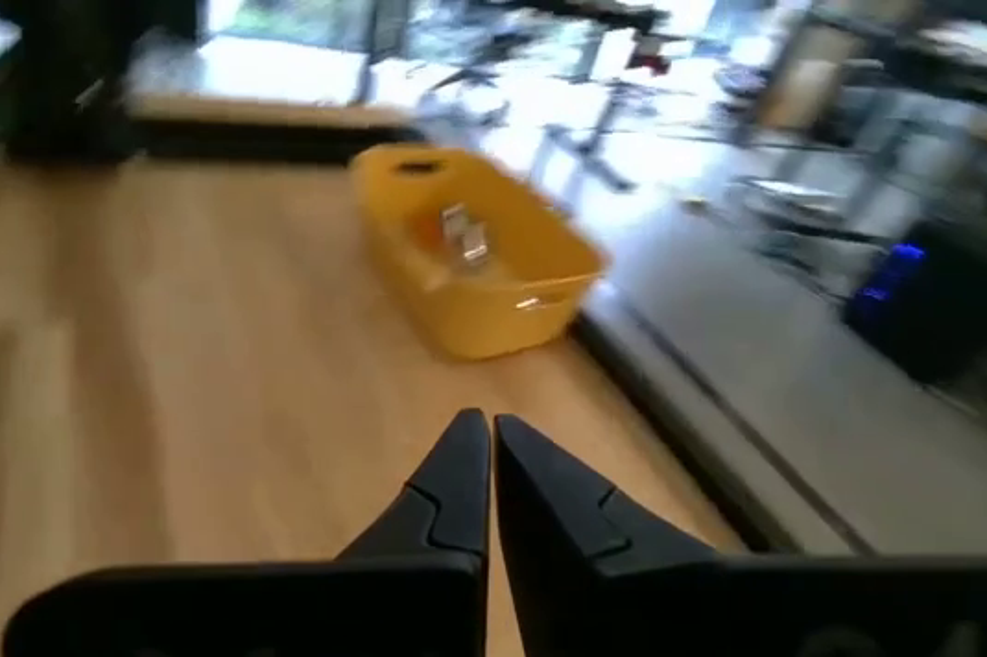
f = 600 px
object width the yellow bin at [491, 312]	22 cm
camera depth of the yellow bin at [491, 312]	41 cm
